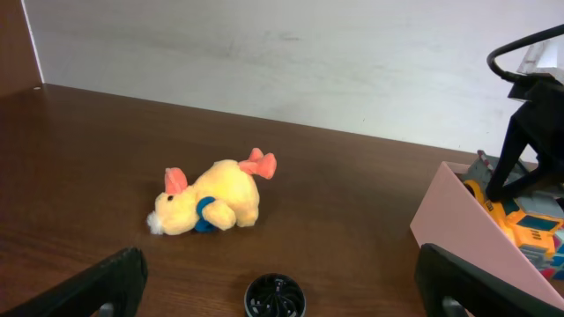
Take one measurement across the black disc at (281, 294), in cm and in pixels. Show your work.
True size ≈ 5.0 cm
Endpoints: (245, 294), (303, 294)
Size in the image = 303 − 245 = 58 px
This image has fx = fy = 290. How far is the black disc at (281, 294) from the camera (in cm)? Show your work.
Depth = focal length × true size / size in the image = 290 × 5.0 / 58 = 25.0 cm
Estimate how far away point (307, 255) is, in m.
0.31
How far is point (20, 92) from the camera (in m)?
0.56
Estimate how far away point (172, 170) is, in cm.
32.7
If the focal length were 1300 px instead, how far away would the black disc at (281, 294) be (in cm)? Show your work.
Depth = focal length × true size / size in the image = 1300 × 5.0 / 58 = 112.1 cm
